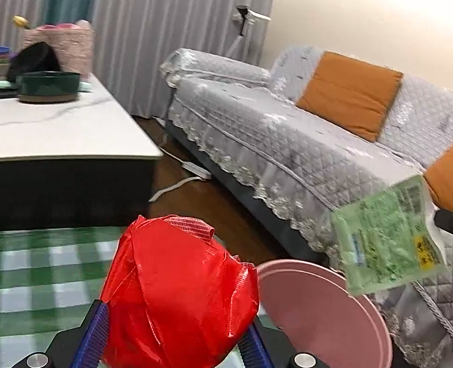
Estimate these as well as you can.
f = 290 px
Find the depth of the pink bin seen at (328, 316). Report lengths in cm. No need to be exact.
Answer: approximately 45 centimeters
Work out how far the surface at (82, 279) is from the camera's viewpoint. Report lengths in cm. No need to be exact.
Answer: approximately 25 centimeters
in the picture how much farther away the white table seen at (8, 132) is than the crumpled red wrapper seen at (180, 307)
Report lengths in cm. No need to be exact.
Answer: approximately 21 centimeters
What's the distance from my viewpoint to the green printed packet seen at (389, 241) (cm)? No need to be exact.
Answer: approximately 26 centimeters
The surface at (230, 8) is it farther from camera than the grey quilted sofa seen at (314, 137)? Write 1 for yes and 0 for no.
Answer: 1
